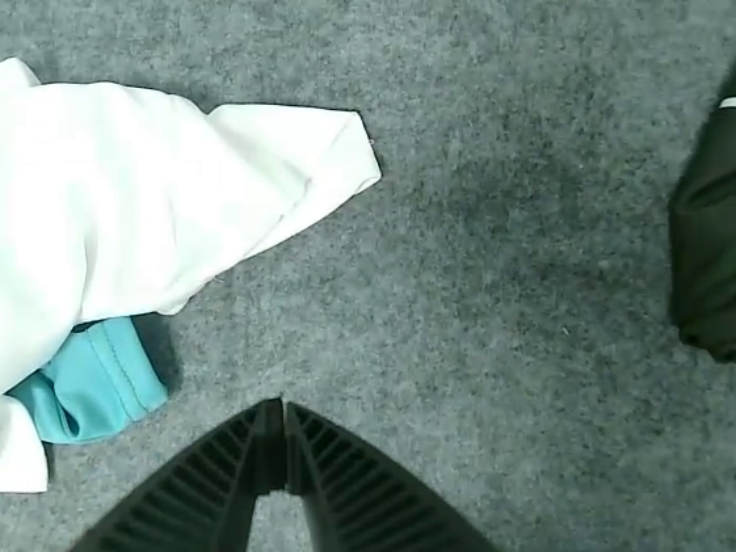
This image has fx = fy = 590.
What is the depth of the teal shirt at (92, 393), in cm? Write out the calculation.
Real span ≈ 4.2 cm
Edges: (62, 345), (117, 432)
Span in the image = √((117 - 62)² + (432 - 345)²) = 103 px
Depth = focal length · real span / span in the image = 590 · 4.2 / 103 = 24.1 cm
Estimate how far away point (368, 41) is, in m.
0.247
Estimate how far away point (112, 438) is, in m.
0.261
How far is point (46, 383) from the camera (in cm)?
25.0
